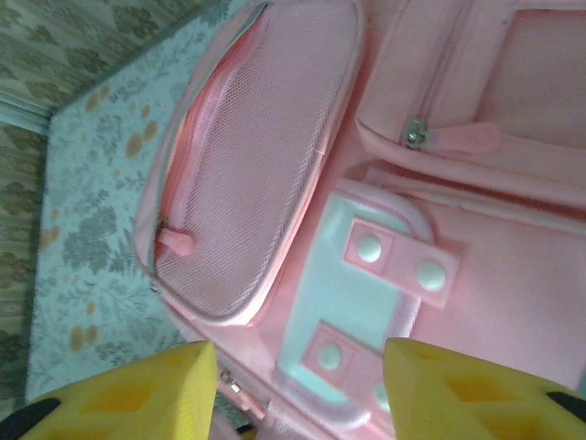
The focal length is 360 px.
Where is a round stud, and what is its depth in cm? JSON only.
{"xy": [432, 277], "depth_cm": 16.7}
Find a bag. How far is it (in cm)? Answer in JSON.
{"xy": [469, 269], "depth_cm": 16.4}
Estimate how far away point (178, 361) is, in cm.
7.8
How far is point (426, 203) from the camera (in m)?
0.179
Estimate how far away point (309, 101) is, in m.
0.218
